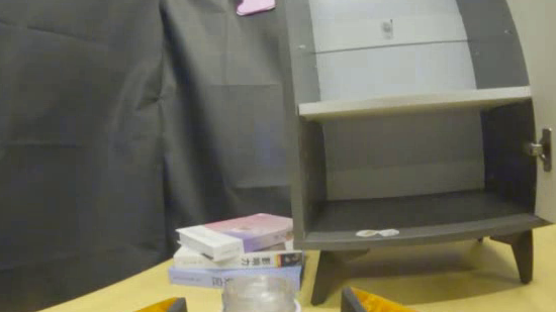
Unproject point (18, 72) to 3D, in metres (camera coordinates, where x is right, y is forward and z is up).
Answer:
(-0.742, 0.678, 0.255)

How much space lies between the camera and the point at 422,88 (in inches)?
26.91

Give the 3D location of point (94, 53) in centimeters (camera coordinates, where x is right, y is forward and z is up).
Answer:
(-63.5, 93.8, 39.6)

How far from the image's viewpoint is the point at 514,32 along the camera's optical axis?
14.80 inches

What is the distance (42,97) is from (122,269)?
2.267ft

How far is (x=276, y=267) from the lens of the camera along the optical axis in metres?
0.644

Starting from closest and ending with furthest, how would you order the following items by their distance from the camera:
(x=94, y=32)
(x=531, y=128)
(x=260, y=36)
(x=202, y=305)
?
(x=531, y=128), (x=202, y=305), (x=94, y=32), (x=260, y=36)

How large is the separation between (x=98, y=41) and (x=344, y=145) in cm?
92.3

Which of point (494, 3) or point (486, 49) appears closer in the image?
point (494, 3)

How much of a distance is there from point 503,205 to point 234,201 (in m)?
0.879

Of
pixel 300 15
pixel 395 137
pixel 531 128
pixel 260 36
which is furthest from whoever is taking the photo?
pixel 260 36

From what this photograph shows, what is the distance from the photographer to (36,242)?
71.3 centimetres

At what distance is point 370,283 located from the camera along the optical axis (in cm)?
53.9

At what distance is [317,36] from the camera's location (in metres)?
0.732

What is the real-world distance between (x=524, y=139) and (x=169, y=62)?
1.241 metres

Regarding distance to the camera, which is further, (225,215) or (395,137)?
(225,215)

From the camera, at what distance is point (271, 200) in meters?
1.108

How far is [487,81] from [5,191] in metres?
1.211

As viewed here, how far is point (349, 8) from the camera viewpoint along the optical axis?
707 mm

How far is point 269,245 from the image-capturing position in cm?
68.0

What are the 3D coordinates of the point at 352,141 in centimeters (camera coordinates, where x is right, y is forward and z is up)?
(17.1, 73.0, 3.5)

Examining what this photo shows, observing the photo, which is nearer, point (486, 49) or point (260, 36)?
point (486, 49)

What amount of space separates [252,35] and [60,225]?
3.389 feet
